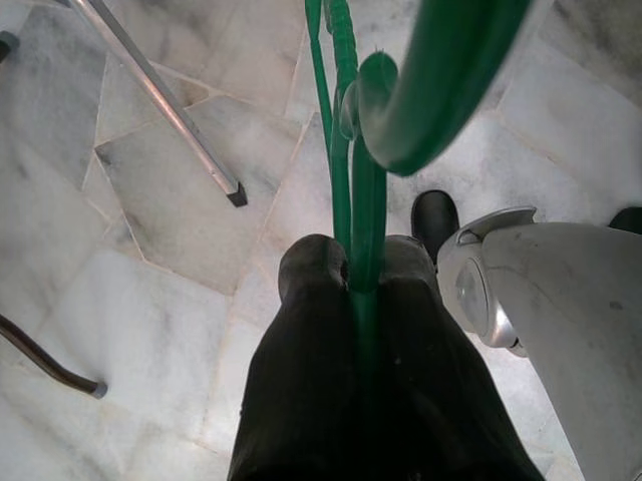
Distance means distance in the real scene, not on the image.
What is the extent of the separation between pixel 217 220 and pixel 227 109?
17.5 cm

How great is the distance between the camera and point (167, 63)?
24.52 inches

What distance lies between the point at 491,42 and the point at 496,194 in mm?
585

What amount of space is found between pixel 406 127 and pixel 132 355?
30.44 inches

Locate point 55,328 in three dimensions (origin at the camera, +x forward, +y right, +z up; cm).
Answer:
(73.8, -50.2, -16.0)

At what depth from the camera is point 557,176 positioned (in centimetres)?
58.5

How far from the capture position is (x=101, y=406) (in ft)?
2.489

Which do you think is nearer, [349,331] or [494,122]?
[349,331]

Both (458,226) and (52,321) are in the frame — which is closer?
(458,226)

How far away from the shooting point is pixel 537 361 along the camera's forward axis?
0.192 metres

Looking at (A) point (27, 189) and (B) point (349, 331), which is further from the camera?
(A) point (27, 189)

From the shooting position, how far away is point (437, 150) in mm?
74

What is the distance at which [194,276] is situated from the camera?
67.3 cm

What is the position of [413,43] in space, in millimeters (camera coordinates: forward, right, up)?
(66, 14, 33)

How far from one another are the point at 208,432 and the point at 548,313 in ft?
2.312

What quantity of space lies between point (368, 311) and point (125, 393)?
31.88 inches

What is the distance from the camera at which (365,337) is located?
0.223 ft

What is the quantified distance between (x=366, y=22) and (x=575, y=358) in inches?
22.00

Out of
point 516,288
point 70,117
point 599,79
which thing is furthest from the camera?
point 70,117

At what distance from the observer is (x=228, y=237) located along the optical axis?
65.3cm

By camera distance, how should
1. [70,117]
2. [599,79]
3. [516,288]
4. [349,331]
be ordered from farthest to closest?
1. [70,117]
2. [599,79]
3. [516,288]
4. [349,331]

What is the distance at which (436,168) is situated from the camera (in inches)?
23.69

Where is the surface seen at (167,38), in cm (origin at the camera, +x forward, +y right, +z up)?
(61.8, -24.7, 31.6)
